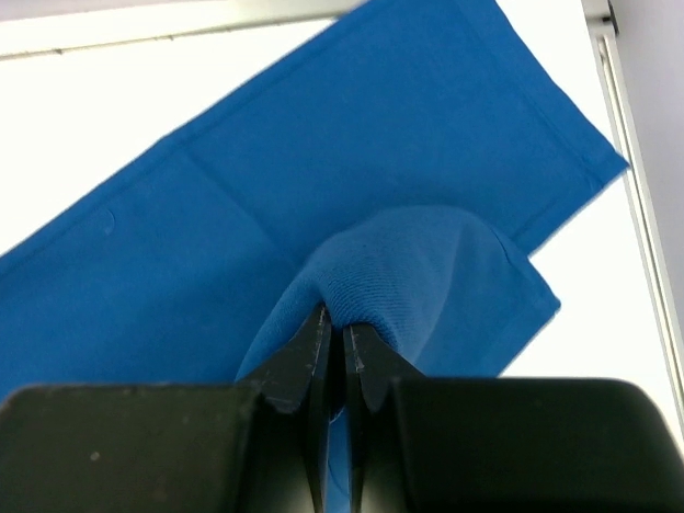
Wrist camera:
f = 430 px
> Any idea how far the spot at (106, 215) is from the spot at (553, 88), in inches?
13.7 in
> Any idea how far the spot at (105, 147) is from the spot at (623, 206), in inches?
15.9 in
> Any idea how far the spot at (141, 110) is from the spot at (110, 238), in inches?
3.5 in
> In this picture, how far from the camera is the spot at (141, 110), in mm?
290 mm
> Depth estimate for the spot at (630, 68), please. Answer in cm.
38.6 cm
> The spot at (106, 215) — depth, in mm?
280 mm
